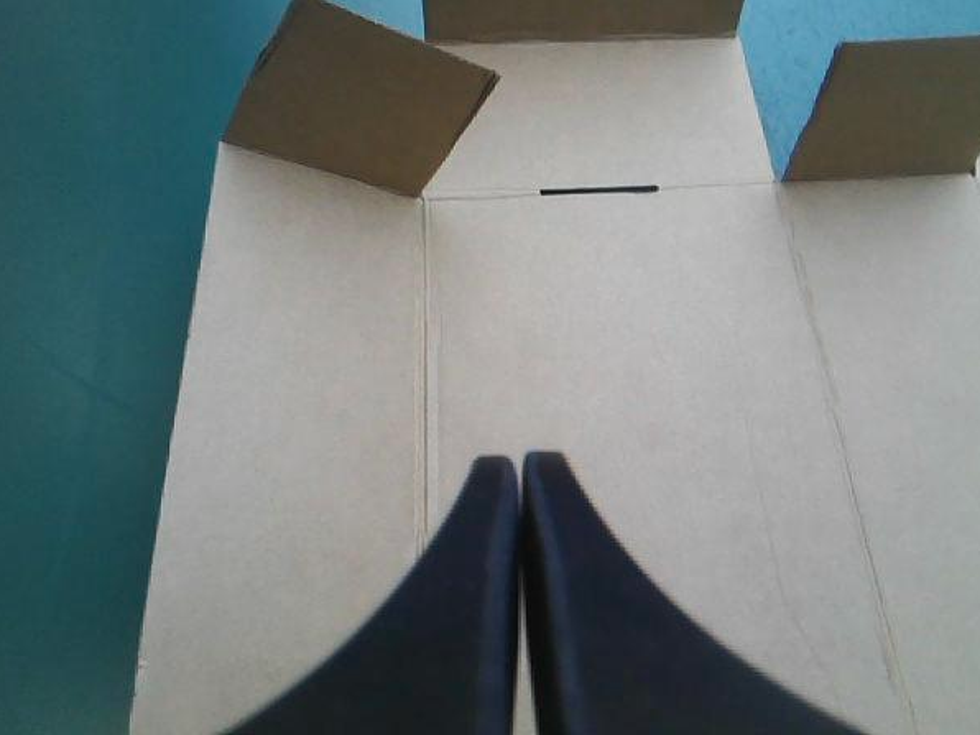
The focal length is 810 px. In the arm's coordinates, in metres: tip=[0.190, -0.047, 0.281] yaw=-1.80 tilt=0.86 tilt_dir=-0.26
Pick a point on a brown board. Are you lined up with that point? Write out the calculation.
Brown board: pixel (351, 97)
Going straight down, the gripper lands at: (504, 656)
Offset right in the image ~ -0.063 m
Offset up in the image ~ 0.227 m
Image right, in the arm's axes = (cos(yaw), sin(yaw)) = (cos(-1.80), sin(-1.80)) = (-0.227, -0.974)
Image up, in the arm's axes = (-sin(yaw), cos(yaw)) = (0.974, -0.227)
Move = offset right * image right + offset up * image up = -0.063 * (-0.227, -0.974) + 0.227 * (0.974, -0.227) = (0.235, 0.010) m
New position = tip + move = (0.190, -0.047) + (0.235, 0.010) = (0.425, -0.037) m
Length of the move = sqrt(0.235**2 + 0.010**2) = 0.235 m
Lined up (within 0.02 m)? 0.235 >= 0.02, so no
